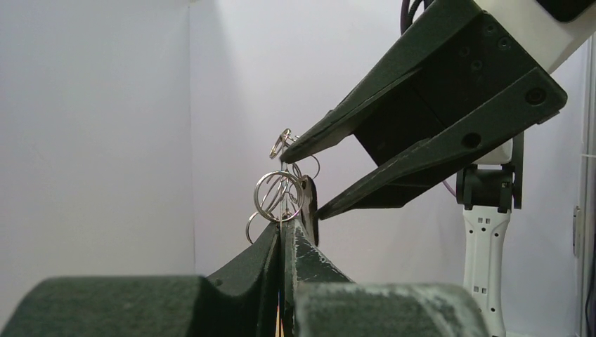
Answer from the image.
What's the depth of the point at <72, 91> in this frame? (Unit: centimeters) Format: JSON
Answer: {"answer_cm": 64.0}
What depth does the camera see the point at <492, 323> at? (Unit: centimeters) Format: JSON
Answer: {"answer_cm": 44.0}
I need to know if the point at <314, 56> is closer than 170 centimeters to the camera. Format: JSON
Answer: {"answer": true}
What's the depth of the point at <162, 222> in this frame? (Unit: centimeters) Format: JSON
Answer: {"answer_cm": 88.1}
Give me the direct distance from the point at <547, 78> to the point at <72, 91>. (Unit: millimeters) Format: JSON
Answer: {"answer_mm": 797}
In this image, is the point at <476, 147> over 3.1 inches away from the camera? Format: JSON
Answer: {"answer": true}
